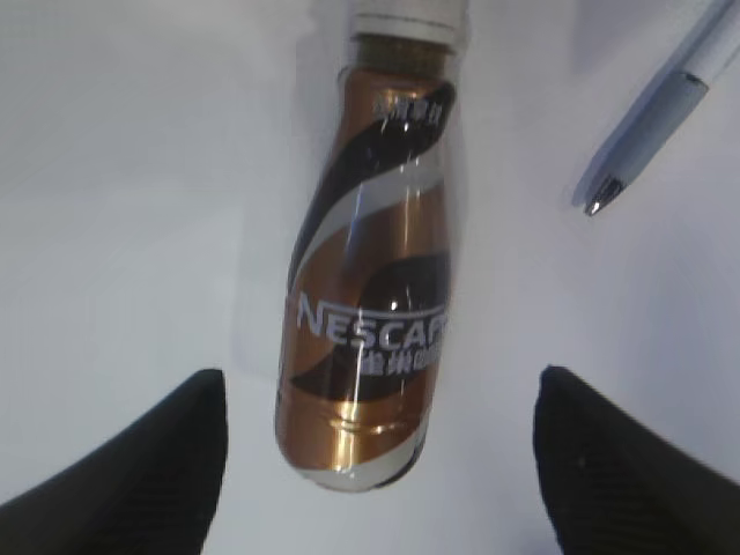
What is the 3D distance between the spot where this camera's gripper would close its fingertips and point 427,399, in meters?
0.080

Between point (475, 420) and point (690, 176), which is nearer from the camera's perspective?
point (690, 176)

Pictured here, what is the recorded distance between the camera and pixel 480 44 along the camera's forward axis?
196 mm

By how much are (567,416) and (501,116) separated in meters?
0.130

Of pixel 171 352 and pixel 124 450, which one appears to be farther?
pixel 171 352

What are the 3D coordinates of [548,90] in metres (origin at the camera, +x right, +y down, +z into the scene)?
(0.062, -0.059, 0.201)

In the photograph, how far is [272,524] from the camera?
284 mm

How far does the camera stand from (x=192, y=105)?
0.206 metres

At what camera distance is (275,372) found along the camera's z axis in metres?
0.250

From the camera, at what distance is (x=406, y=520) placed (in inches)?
11.06

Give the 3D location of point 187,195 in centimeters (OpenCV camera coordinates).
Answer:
(-7.0, -2.4, 21.9)

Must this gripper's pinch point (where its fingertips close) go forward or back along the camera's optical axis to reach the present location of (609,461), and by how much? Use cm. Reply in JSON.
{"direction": "back", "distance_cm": 3.3}

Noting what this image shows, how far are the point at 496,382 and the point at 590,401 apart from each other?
0.151 metres

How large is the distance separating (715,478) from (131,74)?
20.4 cm

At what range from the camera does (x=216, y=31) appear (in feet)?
0.643

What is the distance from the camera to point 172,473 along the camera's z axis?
0.091 meters

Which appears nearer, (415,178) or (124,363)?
(415,178)

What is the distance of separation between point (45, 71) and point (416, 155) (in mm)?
137

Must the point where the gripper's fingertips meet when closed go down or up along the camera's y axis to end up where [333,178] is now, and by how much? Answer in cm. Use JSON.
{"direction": "up", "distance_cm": 5.7}

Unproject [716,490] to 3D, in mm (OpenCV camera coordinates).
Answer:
(45, 30, 75)

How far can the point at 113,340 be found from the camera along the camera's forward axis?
0.803 ft

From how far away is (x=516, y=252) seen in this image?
0.225m

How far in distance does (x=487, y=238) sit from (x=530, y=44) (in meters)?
0.071

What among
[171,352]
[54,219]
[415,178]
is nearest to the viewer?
[415,178]

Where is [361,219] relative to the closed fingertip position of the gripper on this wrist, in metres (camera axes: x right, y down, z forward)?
(-0.005, -0.044, 0.051)

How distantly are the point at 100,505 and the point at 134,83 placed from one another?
16.9 centimetres

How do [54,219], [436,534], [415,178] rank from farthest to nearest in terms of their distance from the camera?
[436,534], [54,219], [415,178]
